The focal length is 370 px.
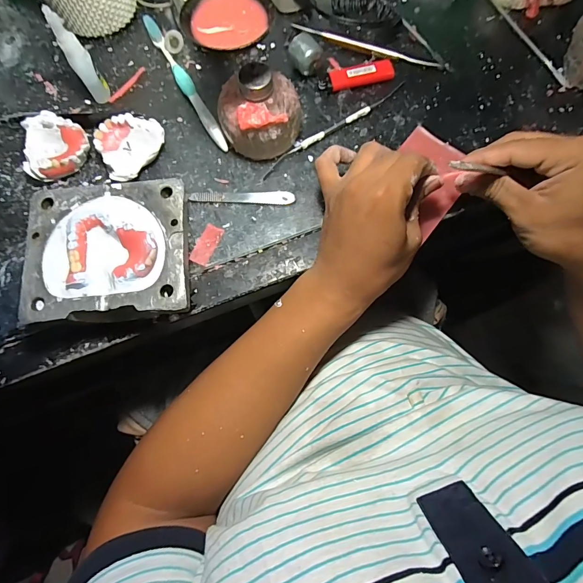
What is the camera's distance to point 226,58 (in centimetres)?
40.5

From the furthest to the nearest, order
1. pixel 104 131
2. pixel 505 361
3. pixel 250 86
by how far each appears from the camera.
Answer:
pixel 505 361 → pixel 104 131 → pixel 250 86

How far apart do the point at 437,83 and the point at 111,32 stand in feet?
1.174

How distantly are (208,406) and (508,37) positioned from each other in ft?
1.612

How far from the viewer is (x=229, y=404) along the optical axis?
0.291 m

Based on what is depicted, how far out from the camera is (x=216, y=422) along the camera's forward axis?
0.287 metres

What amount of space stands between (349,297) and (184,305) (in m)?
0.131

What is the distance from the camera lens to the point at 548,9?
413mm

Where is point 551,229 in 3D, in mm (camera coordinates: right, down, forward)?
(191, -46, 270)

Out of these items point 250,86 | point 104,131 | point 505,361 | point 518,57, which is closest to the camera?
point 250,86

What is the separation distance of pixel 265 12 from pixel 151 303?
0.799 ft

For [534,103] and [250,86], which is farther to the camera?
[534,103]

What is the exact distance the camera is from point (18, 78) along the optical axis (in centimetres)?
39.9

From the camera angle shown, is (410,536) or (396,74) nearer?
(410,536)

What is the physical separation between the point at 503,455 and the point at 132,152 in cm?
39.8

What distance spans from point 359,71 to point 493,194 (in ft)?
0.643

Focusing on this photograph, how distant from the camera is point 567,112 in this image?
0.379 m

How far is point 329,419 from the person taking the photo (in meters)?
0.289

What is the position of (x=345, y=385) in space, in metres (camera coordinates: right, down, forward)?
(0.045, 0.077, 0.305)

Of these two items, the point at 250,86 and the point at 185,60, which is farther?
the point at 185,60

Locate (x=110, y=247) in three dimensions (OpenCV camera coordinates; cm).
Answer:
(-14.9, -3.6, 31.0)

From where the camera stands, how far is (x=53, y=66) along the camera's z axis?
0.406 meters

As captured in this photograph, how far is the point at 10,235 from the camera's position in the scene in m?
0.352
